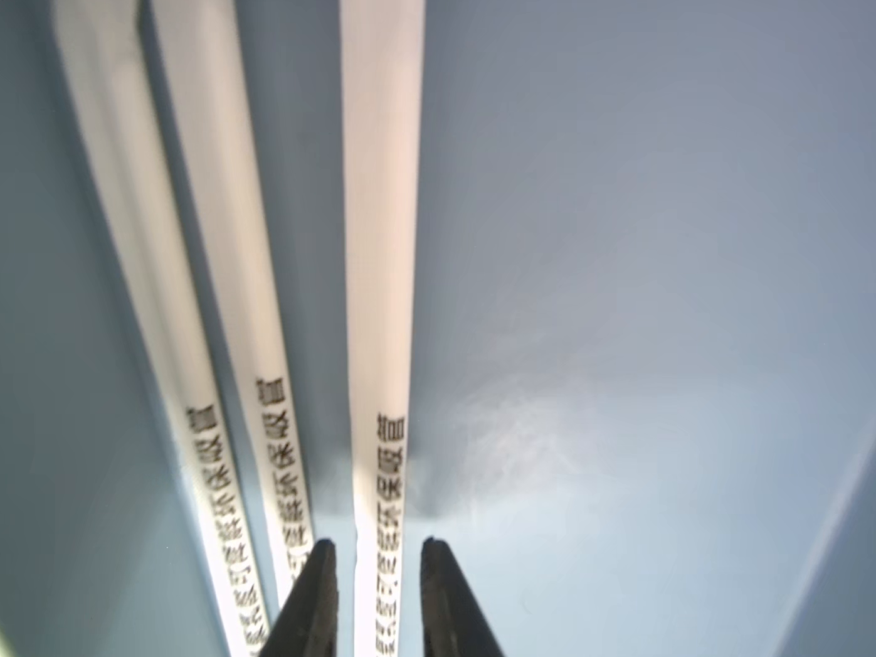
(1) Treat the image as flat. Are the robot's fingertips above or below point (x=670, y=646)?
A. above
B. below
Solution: A
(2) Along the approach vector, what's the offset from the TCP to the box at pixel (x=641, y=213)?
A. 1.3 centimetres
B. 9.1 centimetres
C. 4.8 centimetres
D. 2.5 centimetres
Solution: A
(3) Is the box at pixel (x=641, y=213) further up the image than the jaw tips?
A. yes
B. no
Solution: A
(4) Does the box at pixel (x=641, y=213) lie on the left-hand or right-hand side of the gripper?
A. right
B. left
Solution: A
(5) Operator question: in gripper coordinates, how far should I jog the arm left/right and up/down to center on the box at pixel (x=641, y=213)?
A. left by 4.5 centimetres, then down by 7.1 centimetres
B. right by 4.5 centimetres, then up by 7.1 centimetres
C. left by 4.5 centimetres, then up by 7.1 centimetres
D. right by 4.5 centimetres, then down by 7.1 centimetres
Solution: B
